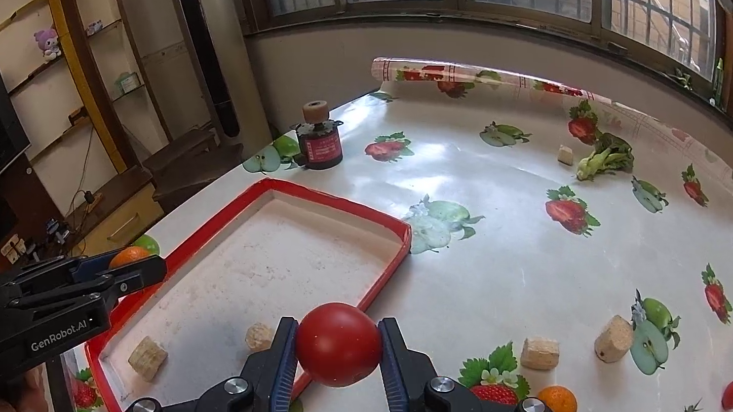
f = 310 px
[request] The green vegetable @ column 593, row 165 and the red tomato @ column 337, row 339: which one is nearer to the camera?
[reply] The red tomato.
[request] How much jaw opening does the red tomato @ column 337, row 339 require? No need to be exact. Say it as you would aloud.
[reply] Three centimetres.
